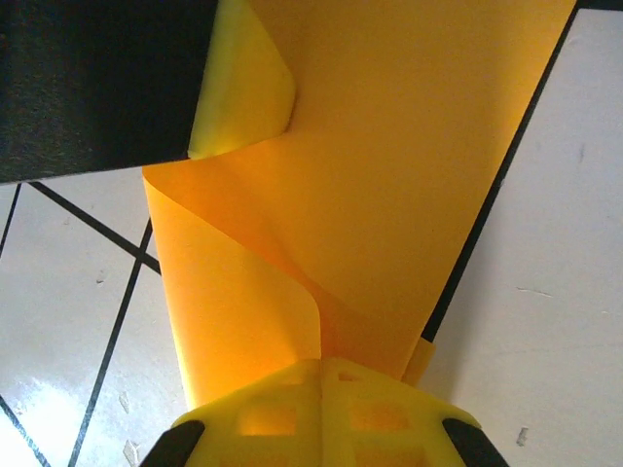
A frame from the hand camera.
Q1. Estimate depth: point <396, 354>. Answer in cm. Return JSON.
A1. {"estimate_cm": 9}

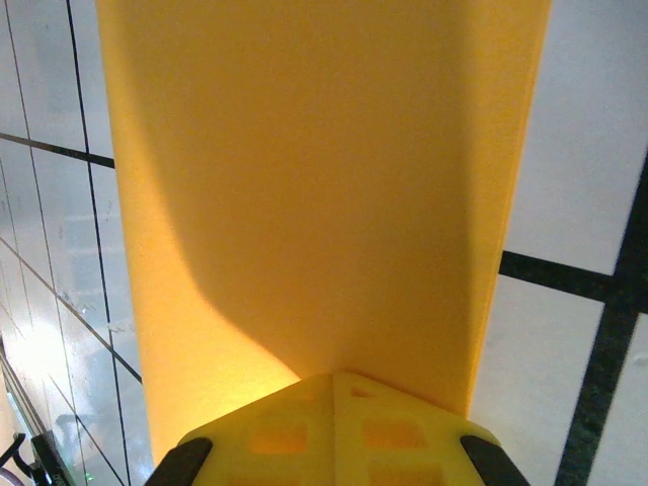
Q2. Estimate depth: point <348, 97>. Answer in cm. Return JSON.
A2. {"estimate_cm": 8}

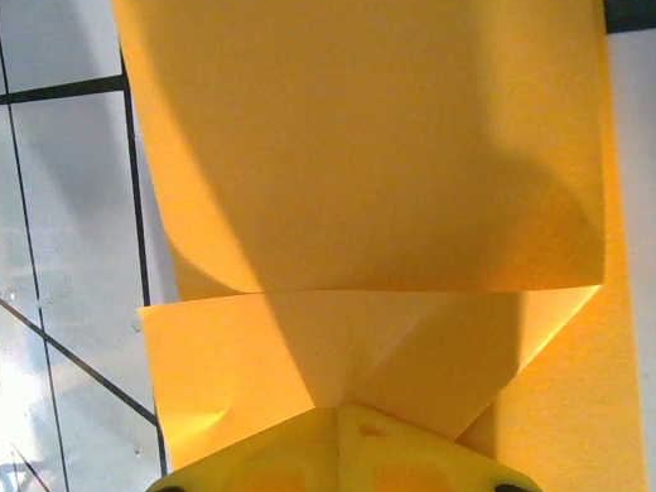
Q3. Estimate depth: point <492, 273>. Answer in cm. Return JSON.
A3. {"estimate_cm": 7}

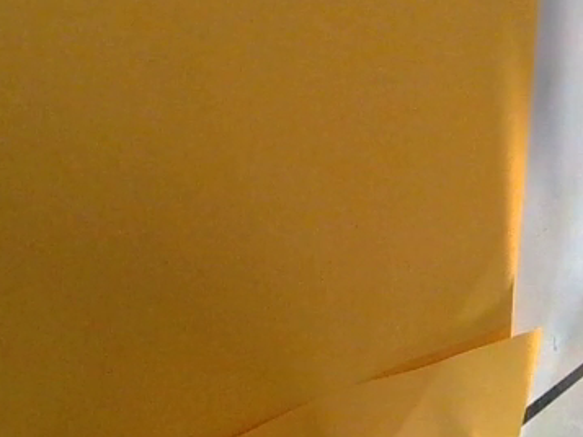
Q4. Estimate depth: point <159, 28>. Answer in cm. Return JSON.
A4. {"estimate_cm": 7}

